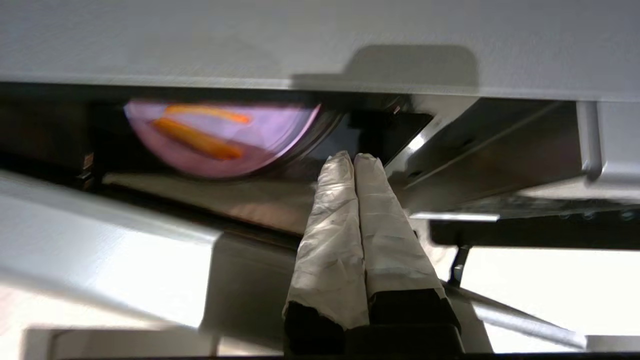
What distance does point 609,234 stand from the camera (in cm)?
38.9

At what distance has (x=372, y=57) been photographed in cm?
12.6

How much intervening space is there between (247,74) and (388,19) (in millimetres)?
60

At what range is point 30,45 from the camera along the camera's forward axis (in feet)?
0.429

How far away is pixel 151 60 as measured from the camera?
129 millimetres

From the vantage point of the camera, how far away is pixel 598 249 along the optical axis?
1.270 ft

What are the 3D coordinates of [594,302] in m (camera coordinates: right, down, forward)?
(0.322, 0.138, 0.378)

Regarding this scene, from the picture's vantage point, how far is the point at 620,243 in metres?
0.388

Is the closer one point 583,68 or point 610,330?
point 583,68

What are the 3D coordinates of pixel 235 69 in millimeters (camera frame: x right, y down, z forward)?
(-33, -45, 127)

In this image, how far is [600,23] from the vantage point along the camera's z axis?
4.99 inches

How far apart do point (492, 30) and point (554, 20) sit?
2.5 cm

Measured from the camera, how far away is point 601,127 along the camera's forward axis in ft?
0.402

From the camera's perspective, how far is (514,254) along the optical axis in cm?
39.2

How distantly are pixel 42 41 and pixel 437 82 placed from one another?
0.158 meters

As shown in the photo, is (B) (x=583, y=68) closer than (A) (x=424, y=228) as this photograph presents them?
Yes

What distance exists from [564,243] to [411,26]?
1.282 feet

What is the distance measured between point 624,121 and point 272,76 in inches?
5.31

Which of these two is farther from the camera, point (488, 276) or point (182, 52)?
point (488, 276)

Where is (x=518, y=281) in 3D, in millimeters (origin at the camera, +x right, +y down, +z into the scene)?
(239, 117, 389)

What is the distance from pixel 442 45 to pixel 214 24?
9.0cm
